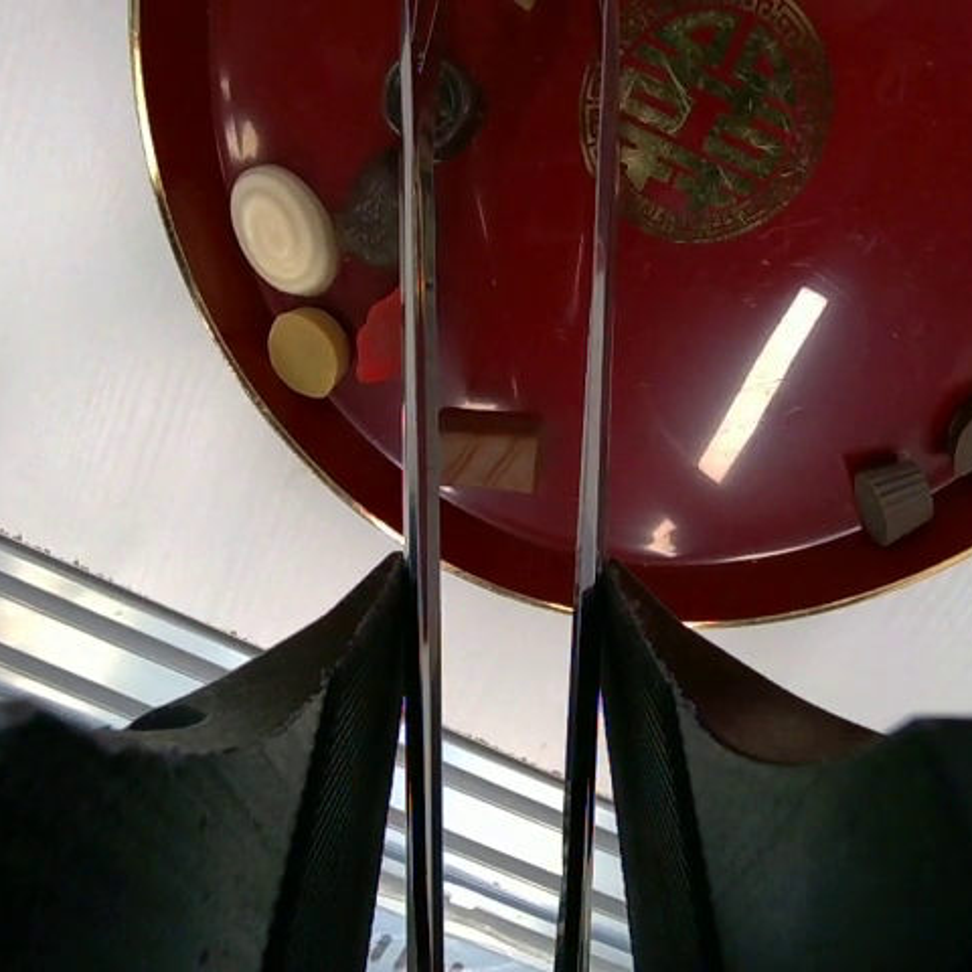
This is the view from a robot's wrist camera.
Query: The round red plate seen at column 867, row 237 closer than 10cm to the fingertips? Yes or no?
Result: no
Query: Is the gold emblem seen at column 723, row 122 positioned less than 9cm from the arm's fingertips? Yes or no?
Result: no
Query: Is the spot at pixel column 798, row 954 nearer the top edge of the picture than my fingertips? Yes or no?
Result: no
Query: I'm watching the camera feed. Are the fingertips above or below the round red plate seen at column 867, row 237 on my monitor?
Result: below
